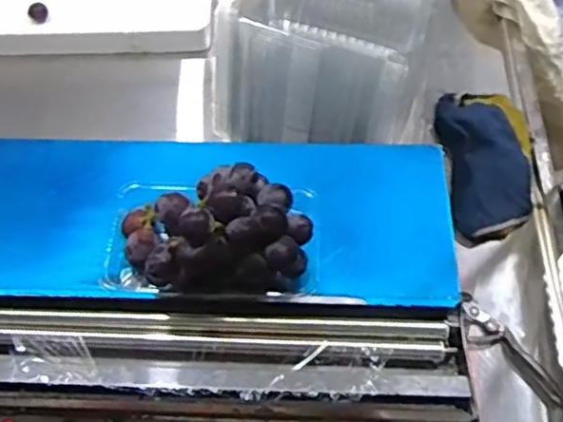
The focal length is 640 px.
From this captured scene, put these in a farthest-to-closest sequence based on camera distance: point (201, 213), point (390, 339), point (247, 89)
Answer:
point (247, 89)
point (390, 339)
point (201, 213)

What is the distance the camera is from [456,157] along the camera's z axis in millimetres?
836

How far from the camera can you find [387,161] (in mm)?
629

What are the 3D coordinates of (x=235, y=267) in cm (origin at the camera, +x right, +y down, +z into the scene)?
(-3.7, 4.6, 51.4)

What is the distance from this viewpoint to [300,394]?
50.9 cm

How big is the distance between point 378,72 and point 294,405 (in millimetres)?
323

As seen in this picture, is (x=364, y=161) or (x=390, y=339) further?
(x=364, y=161)

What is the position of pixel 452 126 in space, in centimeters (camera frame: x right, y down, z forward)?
(22.5, -11.1, 84.7)

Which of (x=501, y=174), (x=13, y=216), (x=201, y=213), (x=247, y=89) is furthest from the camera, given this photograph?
(x=501, y=174)

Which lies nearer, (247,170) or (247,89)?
(247,170)

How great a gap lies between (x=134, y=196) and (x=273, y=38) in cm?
22.6

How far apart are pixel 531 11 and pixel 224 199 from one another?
25.83 inches

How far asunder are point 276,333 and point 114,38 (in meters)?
0.599

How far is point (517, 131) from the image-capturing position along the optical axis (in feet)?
2.751

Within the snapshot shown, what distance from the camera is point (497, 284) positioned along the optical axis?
2.463 feet

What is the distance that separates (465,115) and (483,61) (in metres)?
0.144

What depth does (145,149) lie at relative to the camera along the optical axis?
2.116 ft

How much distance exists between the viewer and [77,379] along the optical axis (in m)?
0.511

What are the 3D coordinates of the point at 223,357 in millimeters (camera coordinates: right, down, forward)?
(-50, 125, 540)

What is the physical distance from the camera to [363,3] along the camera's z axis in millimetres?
748

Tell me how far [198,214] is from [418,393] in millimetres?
225

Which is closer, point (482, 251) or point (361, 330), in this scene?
point (361, 330)

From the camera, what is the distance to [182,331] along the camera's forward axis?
0.550 meters
